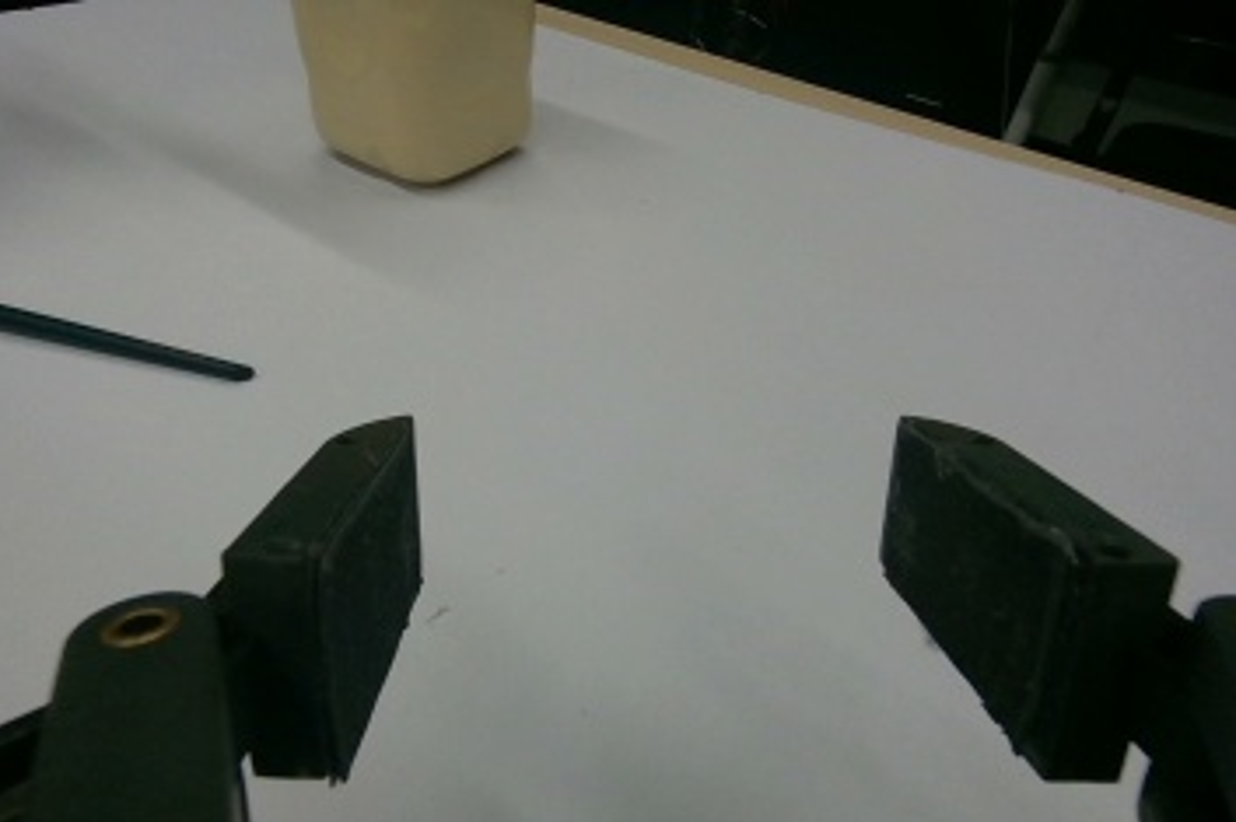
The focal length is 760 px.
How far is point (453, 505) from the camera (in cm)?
20.6
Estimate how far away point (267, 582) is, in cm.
6.6
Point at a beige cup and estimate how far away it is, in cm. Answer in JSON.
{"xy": [414, 61], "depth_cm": 29.7}
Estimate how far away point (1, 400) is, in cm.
22.6
